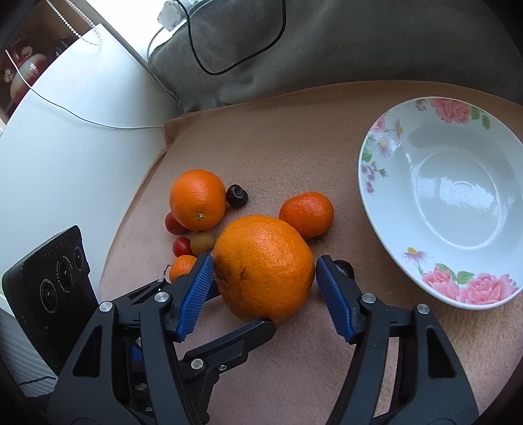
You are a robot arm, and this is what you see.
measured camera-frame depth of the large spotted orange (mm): 101
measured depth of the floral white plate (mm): 134
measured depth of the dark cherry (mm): 209
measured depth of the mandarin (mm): 134
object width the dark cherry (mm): 25
